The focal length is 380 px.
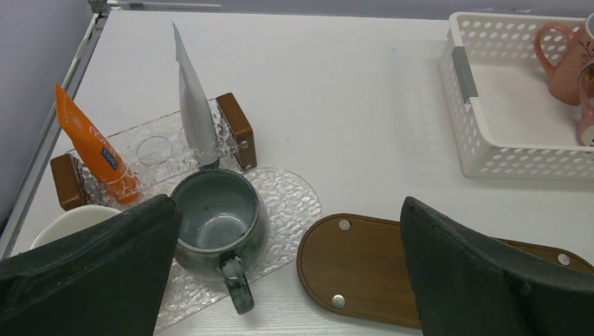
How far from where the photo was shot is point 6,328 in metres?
0.065

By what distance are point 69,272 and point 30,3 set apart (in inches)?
21.67

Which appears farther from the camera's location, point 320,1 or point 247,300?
point 320,1

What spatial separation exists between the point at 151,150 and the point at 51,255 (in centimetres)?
31.3

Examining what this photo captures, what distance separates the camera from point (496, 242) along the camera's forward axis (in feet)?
0.315

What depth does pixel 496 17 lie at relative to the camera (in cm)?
47.7

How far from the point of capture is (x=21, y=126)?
47.6 cm

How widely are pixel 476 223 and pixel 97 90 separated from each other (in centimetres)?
50.9

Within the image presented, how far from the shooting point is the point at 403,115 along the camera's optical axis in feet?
1.626

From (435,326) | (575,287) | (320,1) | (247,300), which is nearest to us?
(575,287)

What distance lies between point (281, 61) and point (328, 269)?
0.311m

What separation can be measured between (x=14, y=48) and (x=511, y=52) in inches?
25.74

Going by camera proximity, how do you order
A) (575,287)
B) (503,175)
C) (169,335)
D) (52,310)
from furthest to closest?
(503,175) > (169,335) > (52,310) > (575,287)

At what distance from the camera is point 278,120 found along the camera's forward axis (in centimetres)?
48.7

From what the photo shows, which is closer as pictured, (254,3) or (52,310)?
(52,310)

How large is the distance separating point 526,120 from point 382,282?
1.021ft

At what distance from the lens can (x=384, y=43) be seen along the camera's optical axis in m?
0.563

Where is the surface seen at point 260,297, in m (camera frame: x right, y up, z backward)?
(-0.037, -0.129, -0.376)

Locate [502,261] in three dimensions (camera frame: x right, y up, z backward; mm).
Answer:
(45, -20, -81)

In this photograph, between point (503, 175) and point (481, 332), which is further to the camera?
point (503, 175)

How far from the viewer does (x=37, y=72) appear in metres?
0.500

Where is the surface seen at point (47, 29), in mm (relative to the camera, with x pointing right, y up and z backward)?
(-347, 193, -514)

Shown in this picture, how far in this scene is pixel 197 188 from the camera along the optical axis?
0.341 m
